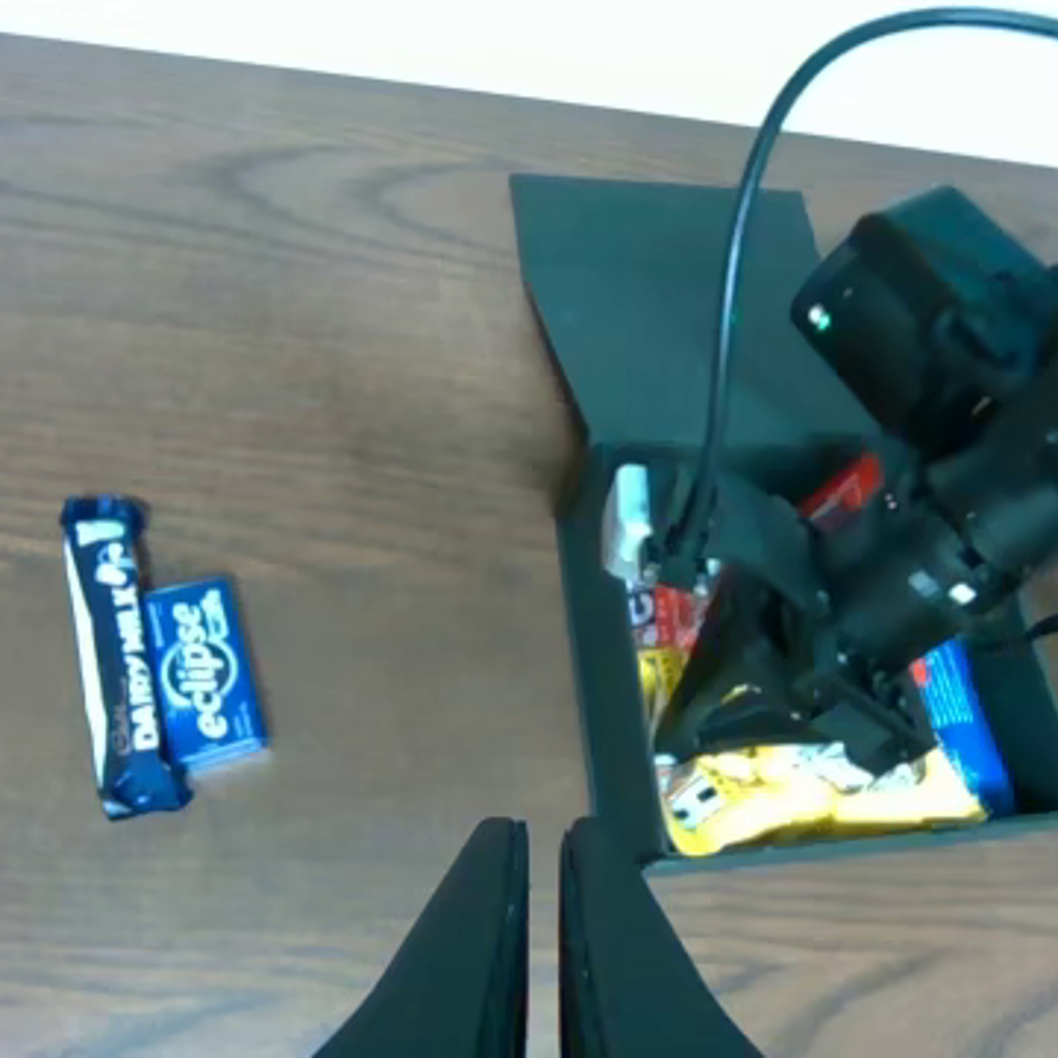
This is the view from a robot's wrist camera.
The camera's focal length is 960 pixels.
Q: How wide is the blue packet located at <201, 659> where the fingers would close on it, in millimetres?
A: 37 mm
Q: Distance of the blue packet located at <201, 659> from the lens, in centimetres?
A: 41.2 cm
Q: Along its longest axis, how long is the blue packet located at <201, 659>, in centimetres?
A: 7.9 cm
